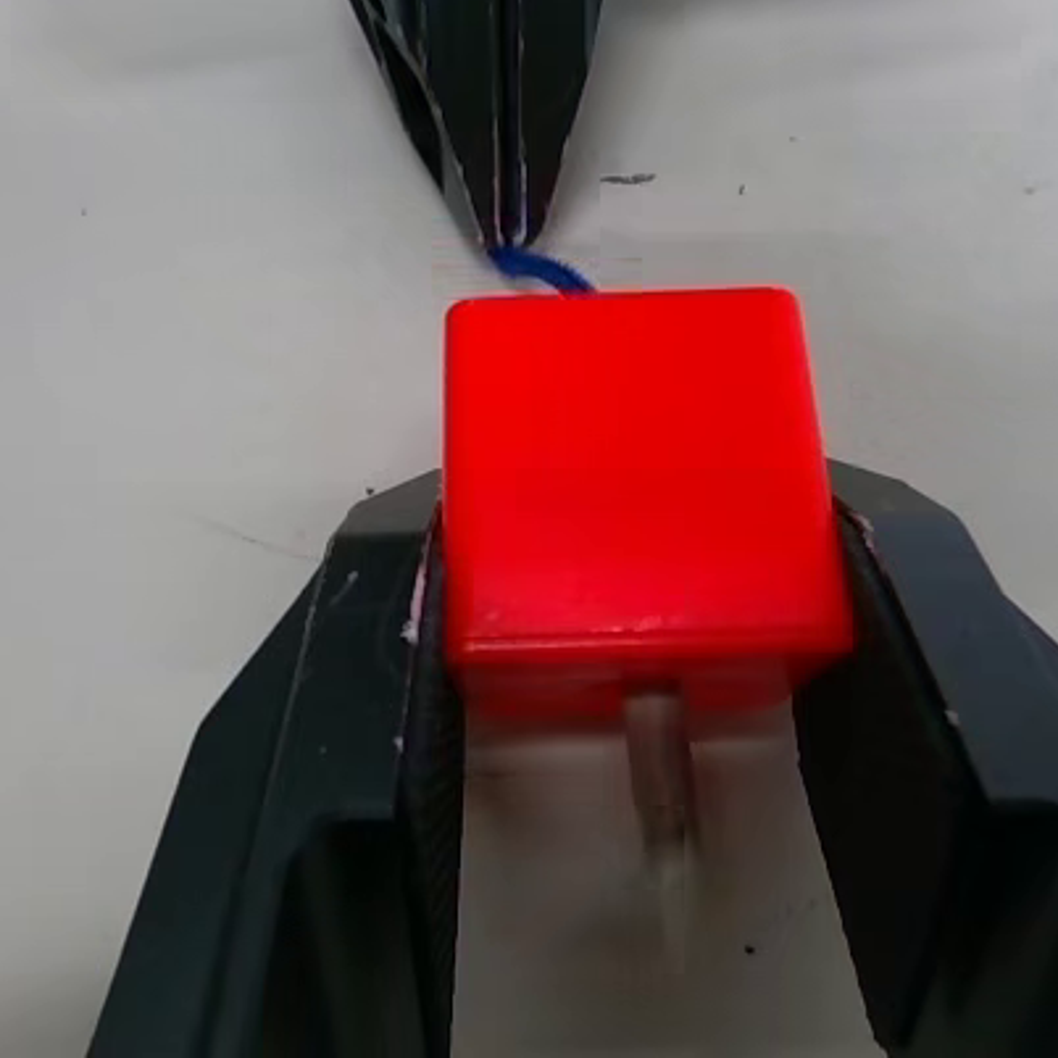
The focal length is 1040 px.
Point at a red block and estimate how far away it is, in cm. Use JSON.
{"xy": [640, 538], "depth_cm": 7.5}
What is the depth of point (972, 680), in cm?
6.2
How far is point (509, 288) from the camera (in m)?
0.116
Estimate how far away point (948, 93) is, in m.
0.128
